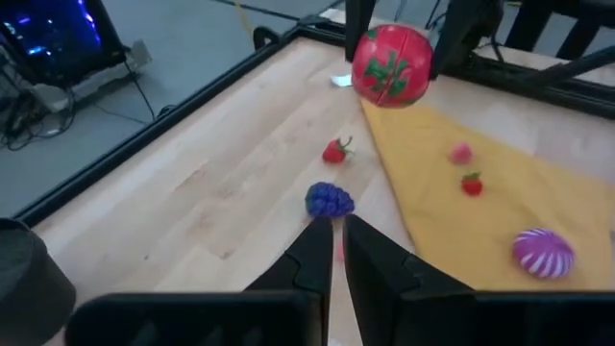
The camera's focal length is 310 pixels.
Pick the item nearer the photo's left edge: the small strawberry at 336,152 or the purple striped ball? The small strawberry
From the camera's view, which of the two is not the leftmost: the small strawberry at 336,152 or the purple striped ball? The purple striped ball
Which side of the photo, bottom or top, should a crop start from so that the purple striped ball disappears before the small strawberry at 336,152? Bottom
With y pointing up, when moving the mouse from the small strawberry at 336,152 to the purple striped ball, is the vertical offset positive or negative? Negative
